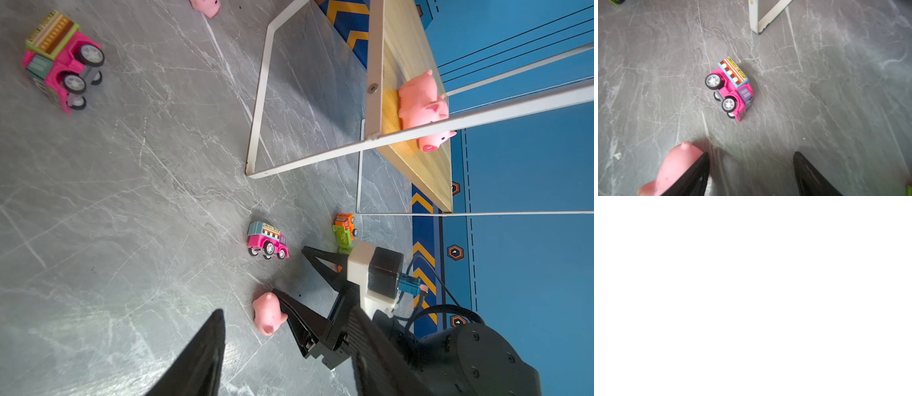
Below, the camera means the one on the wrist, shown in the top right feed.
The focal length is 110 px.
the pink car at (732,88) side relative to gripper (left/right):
Left.
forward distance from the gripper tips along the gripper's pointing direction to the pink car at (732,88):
2.5 centimeters.
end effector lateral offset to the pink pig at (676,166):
Left: 5.4 centimeters.
